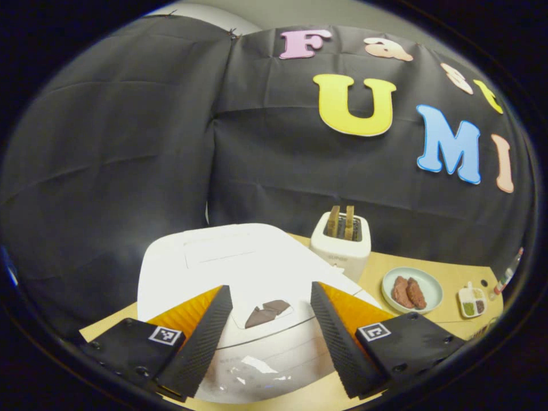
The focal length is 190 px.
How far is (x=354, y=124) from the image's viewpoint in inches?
22.98

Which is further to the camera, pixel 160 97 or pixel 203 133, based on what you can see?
pixel 203 133

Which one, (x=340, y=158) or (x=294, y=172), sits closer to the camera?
(x=340, y=158)

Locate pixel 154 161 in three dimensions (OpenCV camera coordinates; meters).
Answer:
(-0.510, -0.220, 0.642)

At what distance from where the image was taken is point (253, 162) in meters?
0.804

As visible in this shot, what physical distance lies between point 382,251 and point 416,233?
175mm

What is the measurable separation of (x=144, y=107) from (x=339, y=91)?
2.672ft

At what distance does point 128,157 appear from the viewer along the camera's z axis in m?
0.530

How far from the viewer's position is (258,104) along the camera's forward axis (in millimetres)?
738

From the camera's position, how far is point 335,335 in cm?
7.4

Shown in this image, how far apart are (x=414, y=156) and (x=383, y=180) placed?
0.579 ft

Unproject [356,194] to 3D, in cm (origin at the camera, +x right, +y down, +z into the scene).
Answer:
(31.9, -4.9, 65.2)

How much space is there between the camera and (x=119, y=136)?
0.463 metres

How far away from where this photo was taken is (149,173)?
2.080 feet

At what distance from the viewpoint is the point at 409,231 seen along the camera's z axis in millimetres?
578

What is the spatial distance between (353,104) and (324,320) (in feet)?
2.535

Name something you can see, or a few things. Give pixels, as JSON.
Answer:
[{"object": "closed rice cooker", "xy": [220, 265]}]

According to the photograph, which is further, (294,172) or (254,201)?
(254,201)
